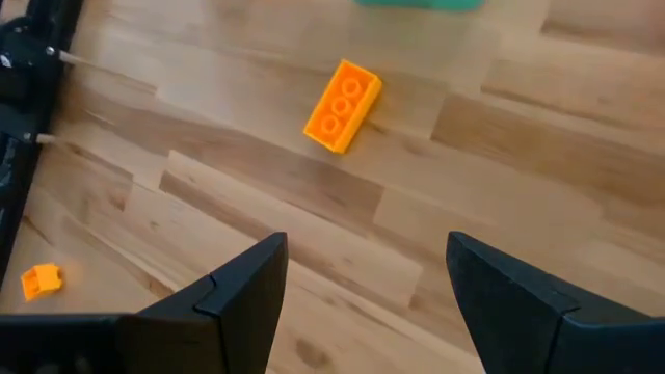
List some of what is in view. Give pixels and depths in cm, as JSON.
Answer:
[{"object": "block", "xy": [341, 106], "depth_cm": 26.1}]

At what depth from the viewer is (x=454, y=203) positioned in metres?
0.245

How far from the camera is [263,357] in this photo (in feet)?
0.273

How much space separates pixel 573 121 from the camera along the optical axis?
0.723 feet

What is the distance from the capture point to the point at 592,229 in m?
0.212

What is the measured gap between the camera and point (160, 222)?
0.353 m

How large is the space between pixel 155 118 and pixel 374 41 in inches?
9.86

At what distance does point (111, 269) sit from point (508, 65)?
0.440 meters

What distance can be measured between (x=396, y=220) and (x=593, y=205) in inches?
5.04

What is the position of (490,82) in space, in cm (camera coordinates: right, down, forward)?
(10.9, -7.6, 24.1)

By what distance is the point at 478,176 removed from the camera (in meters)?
0.240

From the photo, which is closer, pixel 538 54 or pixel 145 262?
pixel 538 54

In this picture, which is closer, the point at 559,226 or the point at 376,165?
the point at 559,226

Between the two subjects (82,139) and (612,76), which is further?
(82,139)

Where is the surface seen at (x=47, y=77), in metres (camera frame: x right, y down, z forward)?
(-0.361, -0.137, 0.413)

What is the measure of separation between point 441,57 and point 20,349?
10.70 inches

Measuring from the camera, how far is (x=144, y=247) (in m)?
0.359

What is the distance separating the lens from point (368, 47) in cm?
27.8
